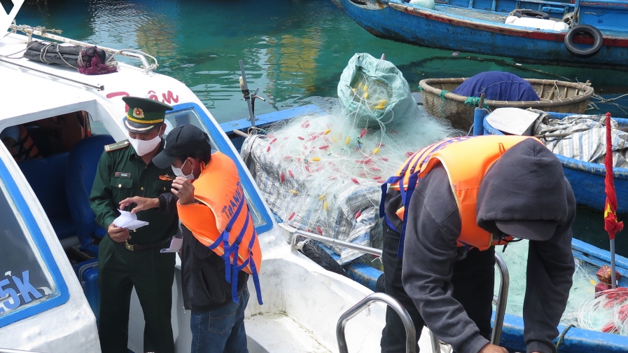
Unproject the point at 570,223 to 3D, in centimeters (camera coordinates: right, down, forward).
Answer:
(94, 18, 257)

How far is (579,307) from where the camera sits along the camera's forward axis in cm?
522

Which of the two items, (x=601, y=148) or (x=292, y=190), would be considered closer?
(x=292, y=190)

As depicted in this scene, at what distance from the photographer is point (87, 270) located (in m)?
4.45

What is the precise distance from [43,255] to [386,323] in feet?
6.11

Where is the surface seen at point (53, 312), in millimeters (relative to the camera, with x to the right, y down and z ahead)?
(-1351, 702, 3476)

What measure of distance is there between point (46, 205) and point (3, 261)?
180 cm

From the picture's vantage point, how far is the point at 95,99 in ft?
14.0

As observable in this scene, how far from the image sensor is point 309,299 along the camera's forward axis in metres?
4.37

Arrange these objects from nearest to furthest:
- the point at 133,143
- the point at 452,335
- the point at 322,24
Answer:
1. the point at 452,335
2. the point at 133,143
3. the point at 322,24

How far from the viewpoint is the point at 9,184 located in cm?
363

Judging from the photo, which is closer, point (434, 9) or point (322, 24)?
point (434, 9)

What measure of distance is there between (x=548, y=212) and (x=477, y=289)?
2.18 ft

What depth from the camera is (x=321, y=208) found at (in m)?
6.19

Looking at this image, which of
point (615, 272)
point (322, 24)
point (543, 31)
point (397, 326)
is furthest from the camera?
point (322, 24)

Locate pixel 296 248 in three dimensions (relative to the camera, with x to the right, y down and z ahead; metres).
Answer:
(-0.12, 0.47, 4.49)

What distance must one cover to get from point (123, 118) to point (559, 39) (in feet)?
41.2

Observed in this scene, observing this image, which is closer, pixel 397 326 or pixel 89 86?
pixel 397 326

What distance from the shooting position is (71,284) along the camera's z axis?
3.57 metres

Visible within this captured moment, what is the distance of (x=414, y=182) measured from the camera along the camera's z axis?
8.61 ft

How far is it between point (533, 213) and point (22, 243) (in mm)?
2639

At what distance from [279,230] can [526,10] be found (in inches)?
529

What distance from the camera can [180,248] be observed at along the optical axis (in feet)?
11.9
